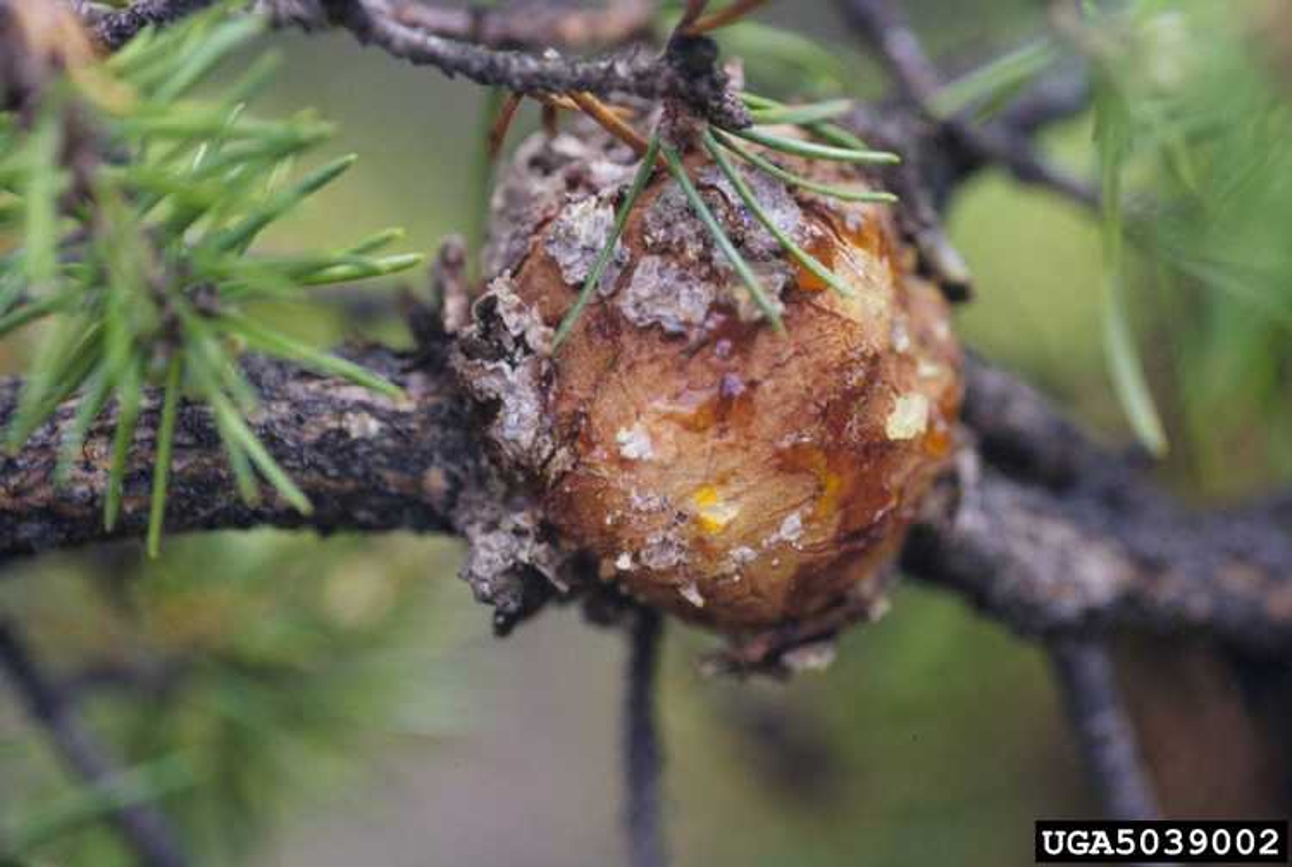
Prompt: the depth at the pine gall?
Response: 22.7 cm.

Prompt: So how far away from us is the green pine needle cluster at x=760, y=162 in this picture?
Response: Close to 21.5 cm.

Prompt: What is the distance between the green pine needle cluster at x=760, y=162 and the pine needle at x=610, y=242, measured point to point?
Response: Close to 1.9 cm.

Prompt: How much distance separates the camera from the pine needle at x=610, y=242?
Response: It's about 21.8 cm away.

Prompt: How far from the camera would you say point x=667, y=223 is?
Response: Maybe 22.6 cm.

